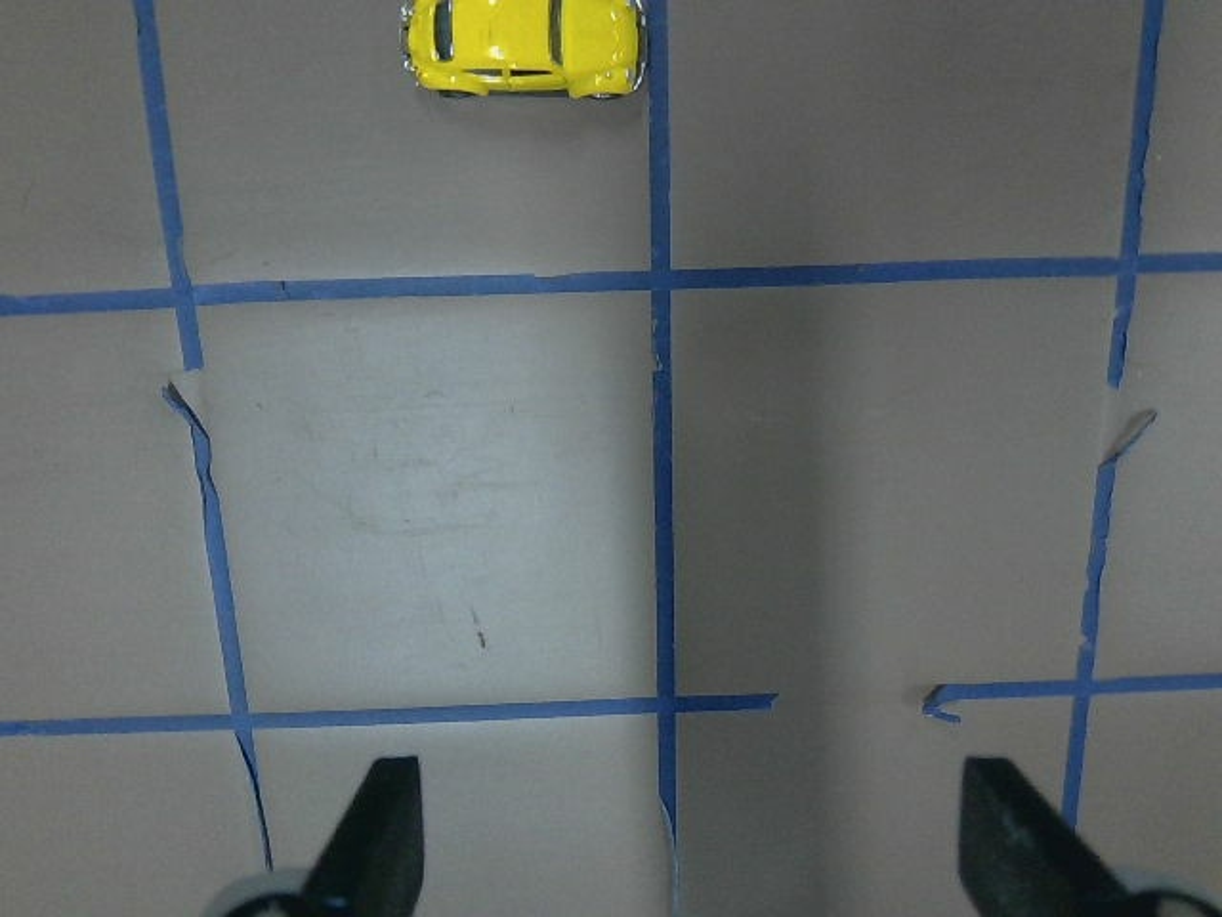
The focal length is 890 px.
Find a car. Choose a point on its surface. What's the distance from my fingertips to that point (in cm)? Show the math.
Where the fingertips would meet: pixel (685, 779), depth ~ 16.0 cm
Car: pixel (579, 48), depth ~ 39.9 cm
Ahead = object depth - fingertip depth = 39.9 - 16.0 = 23.9 cm
Right of the fingertips ~ -2.9 cm
Down from the fingertips ~ -24.4 cm
Total distance = sqrt(ahead**2 + right**2 + down**2) = sqrt(23.9**2 + (-2.9)**2 + (-24.4)**2) = 34.3 cm
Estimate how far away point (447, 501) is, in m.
0.478
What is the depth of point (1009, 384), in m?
0.471
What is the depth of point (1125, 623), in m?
0.506
